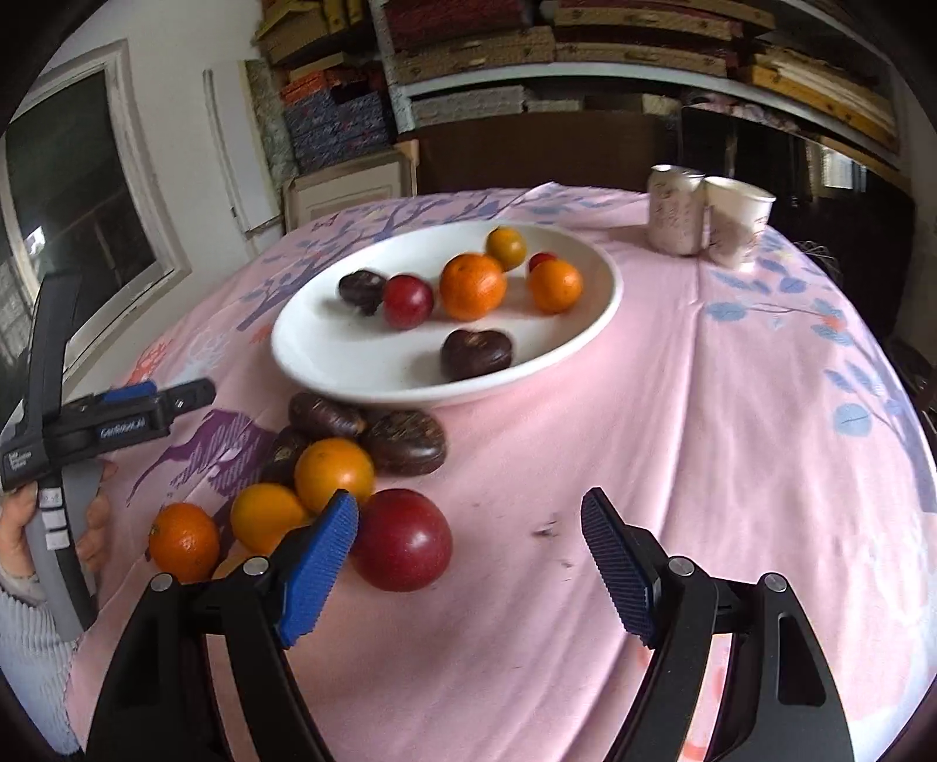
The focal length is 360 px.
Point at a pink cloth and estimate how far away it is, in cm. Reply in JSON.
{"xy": [739, 416], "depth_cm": 15.8}
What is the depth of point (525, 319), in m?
0.24
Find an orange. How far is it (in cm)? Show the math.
Position in the image: (473, 284)
Edges: (439, 287), (506, 287)
Size in the image = 506 - 439 = 67 px
Physical size ≈ 4.5 cm
Distance = focal length × physical size / size in the image = 360 × 4.5 / 67 = 24.2 cm
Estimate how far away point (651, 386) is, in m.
0.19
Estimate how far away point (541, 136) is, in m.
0.89
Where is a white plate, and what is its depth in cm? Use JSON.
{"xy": [346, 356], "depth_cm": 24.2}
